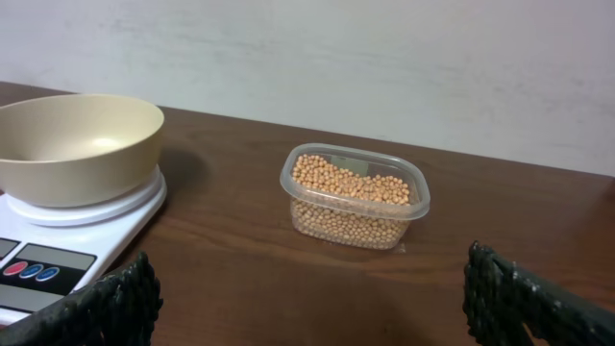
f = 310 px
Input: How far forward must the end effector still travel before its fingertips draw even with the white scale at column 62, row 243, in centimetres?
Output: 15 cm in the pointing direction.
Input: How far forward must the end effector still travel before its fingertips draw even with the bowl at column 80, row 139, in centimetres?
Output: 28 cm in the pointing direction.
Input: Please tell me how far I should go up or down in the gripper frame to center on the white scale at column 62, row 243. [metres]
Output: Move 0.10 m down.
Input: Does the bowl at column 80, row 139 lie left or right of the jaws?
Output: Left, as far as I can tell.
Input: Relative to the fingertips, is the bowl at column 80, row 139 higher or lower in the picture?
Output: In the picture, the bowl at column 80, row 139 appears higher than the fingertips.
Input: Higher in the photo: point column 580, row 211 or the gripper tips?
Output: Point column 580, row 211 is higher in the photo.
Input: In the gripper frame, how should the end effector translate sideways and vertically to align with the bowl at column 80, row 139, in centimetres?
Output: The gripper should go 27 cm left and 5 cm down.
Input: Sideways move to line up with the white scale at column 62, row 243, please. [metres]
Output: It's 0.22 m left.
